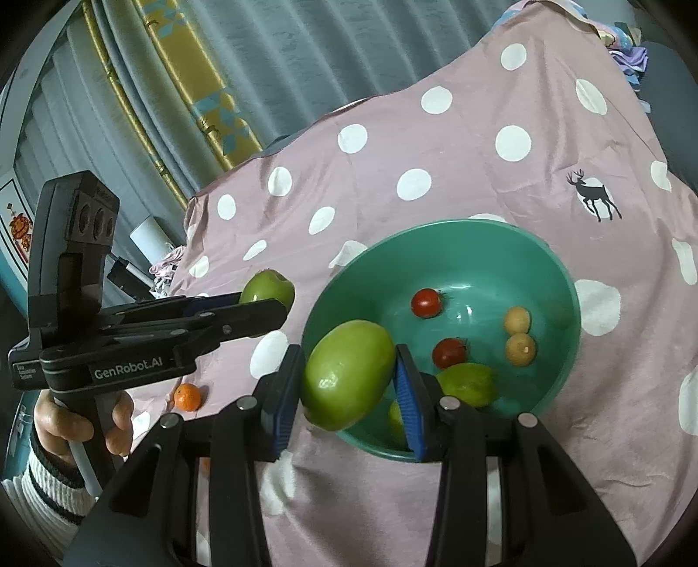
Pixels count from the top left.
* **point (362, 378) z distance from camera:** 9.5 centimetres.
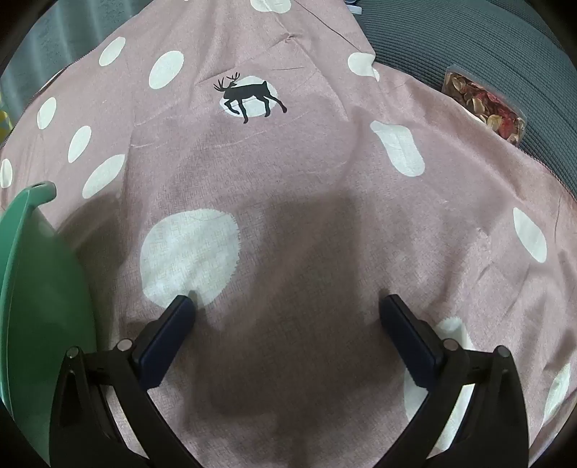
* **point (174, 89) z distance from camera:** 21.2 centimetres.
